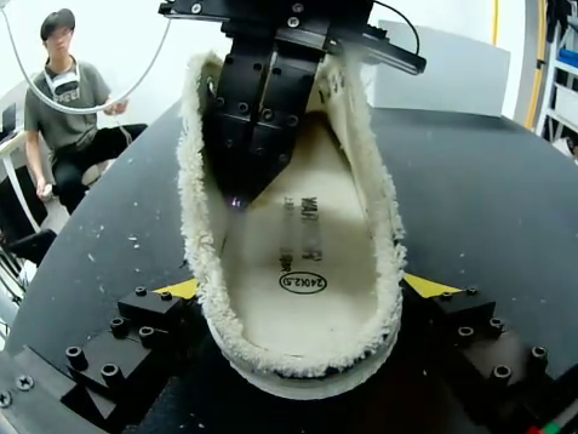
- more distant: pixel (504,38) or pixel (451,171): pixel (504,38)
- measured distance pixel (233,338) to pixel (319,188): 9 cm
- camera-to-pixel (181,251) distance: 15 cm
